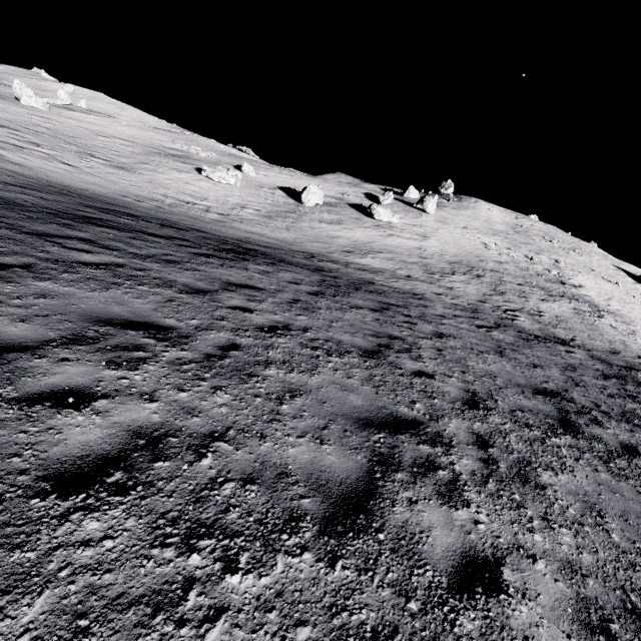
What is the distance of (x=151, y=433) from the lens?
3.07 meters

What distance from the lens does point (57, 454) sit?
2582mm

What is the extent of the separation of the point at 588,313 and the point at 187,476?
93.7ft

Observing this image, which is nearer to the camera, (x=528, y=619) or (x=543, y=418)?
(x=528, y=619)

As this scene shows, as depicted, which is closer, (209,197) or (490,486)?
(490,486)

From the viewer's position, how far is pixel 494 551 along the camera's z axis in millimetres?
2996

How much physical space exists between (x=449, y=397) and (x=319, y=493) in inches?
150

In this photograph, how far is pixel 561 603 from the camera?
271 cm

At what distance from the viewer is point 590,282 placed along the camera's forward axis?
3816 cm

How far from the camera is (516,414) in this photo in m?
6.16

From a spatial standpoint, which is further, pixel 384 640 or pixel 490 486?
pixel 490 486

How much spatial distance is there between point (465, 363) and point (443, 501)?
5.47 meters

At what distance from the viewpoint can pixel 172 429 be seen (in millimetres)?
3201

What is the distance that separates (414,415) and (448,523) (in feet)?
6.16

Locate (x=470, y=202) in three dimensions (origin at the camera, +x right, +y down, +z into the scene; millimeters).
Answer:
(28323, -22261, 60625)

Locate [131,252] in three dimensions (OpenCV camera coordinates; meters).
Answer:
(-5.06, -1.81, 8.59)

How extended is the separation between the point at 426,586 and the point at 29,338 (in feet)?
16.1

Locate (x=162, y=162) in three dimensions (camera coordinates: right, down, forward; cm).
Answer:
(-1526, -1526, 3100)

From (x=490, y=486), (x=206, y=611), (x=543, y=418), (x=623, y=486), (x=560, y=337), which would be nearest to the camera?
(x=206, y=611)

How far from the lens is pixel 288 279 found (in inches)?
442

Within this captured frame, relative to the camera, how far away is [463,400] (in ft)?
19.8

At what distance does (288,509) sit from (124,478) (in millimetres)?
1359

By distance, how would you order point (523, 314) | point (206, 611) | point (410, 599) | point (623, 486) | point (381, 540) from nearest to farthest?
point (206, 611)
point (410, 599)
point (381, 540)
point (623, 486)
point (523, 314)
